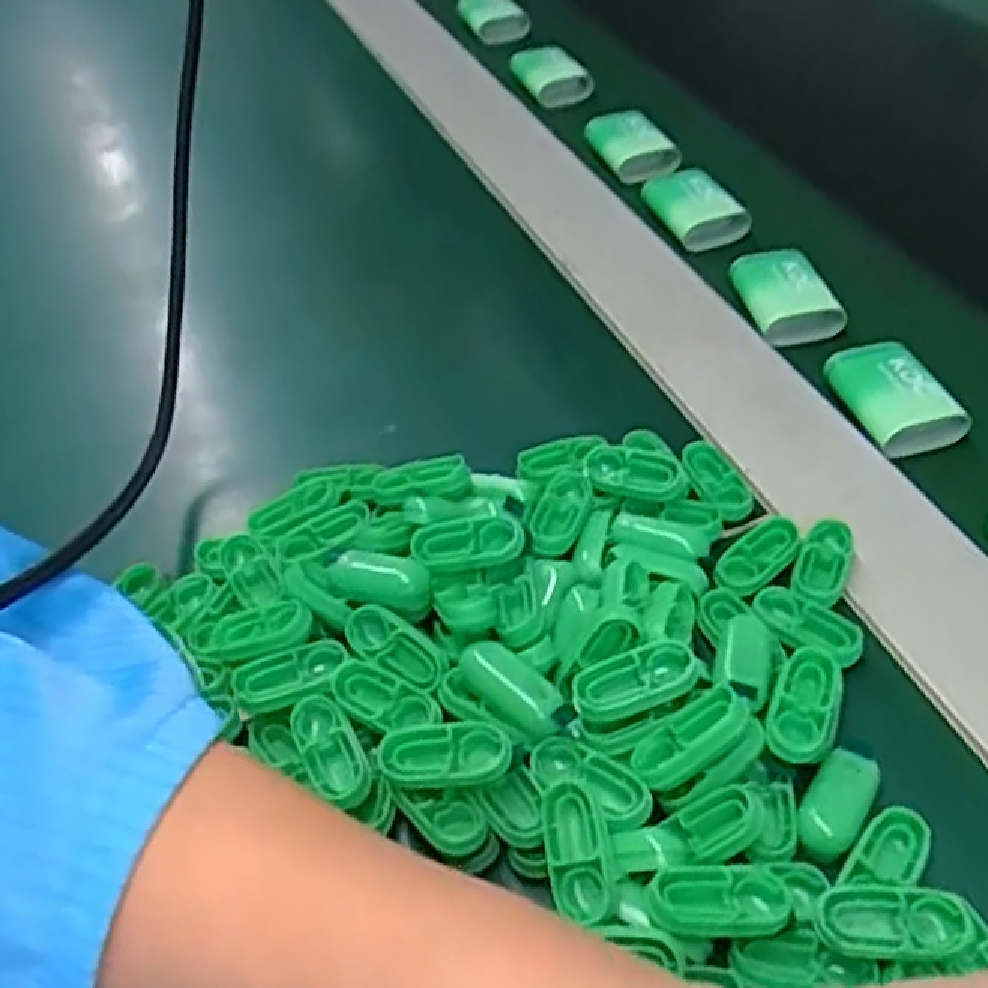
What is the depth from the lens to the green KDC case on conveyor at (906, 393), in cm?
39.2
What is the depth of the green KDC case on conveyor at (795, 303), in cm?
44.6
